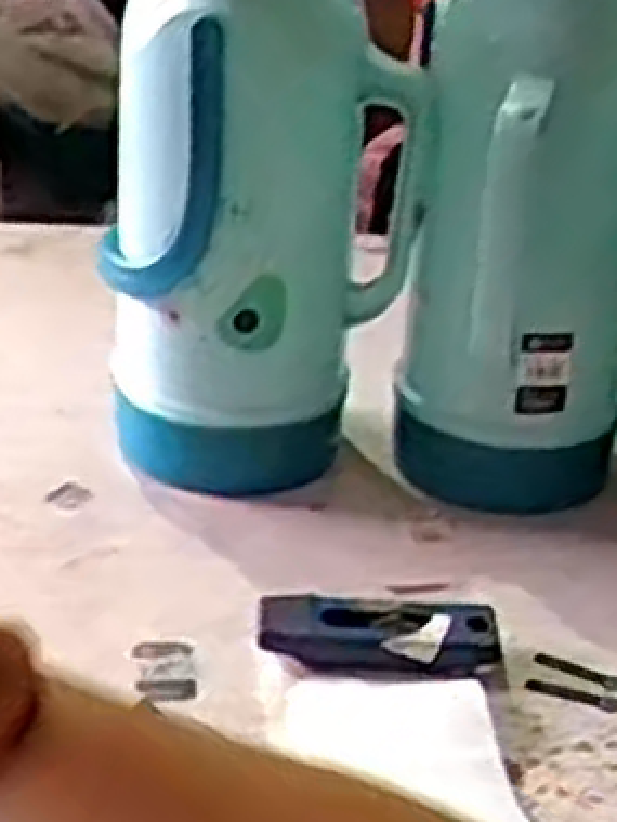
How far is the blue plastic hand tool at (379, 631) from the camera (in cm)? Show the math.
Edge pixels: (256, 631), (501, 645)
Real span across the view ≈ 13.6 cm
Span in pixels = √((501 − 256)² + (645 − 631)²) = 245 px
Focal length ≈ 1510 px
Depth = focal length × real span / span in pixels = 1510 × 13.6 / 245 = 83.8 cm
